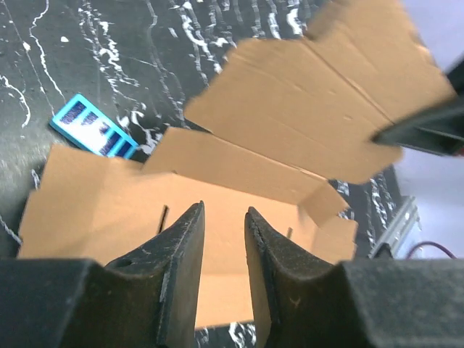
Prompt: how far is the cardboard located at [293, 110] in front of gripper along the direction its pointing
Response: Approximately 9.7 centimeters

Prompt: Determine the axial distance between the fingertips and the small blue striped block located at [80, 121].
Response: Approximately 8.0 centimeters

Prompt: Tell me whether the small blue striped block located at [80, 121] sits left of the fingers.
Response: Yes

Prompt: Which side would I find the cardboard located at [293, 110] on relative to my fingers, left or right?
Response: Right

